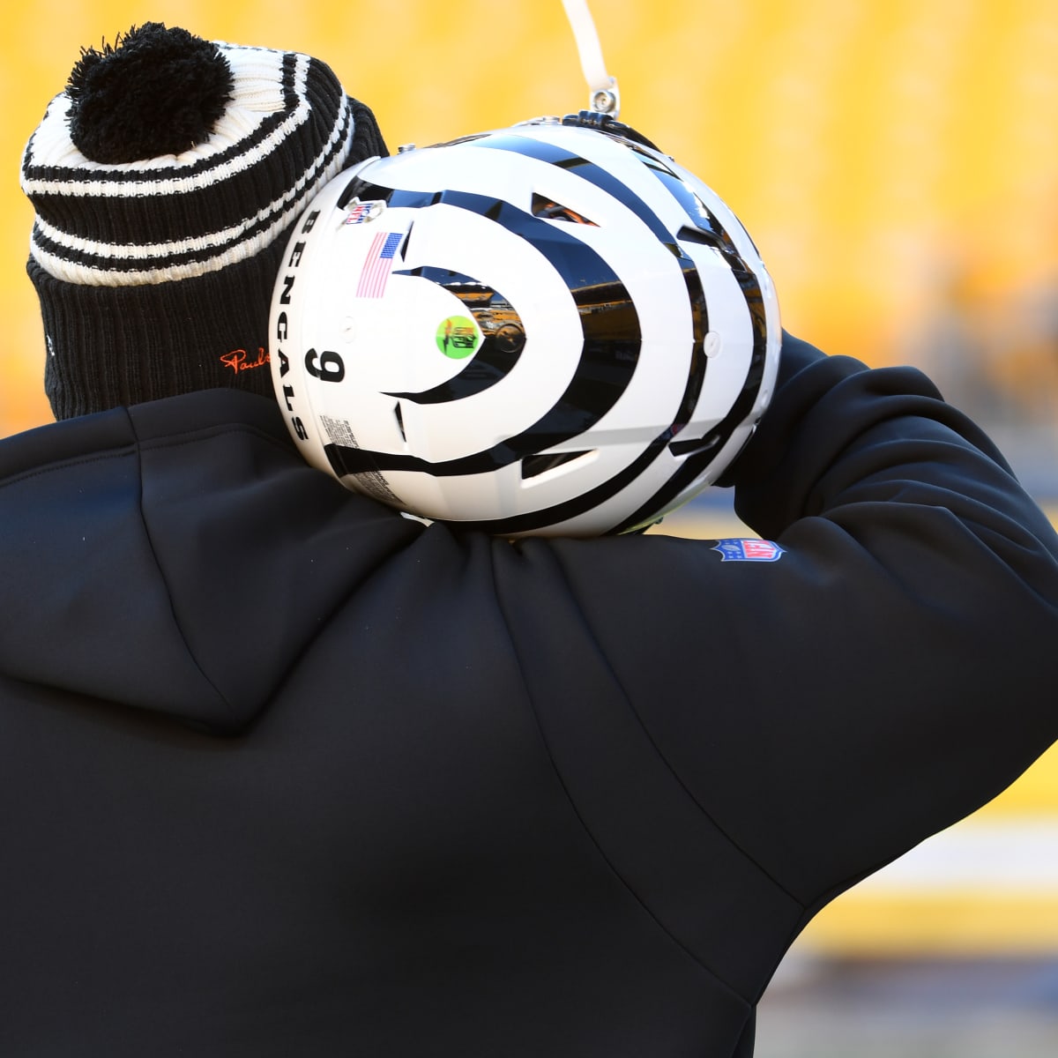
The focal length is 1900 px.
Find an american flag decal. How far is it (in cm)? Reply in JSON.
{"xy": [377, 264], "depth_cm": 101.2}
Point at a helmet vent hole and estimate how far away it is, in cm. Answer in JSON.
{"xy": [549, 462], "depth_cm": 102.1}
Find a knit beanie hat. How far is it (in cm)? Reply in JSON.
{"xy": [174, 210], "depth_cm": 98.1}
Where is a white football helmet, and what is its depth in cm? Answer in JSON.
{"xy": [524, 332], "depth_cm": 99.5}
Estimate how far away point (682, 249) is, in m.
1.029
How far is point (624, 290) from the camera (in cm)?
100.5
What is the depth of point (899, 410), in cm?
108.5
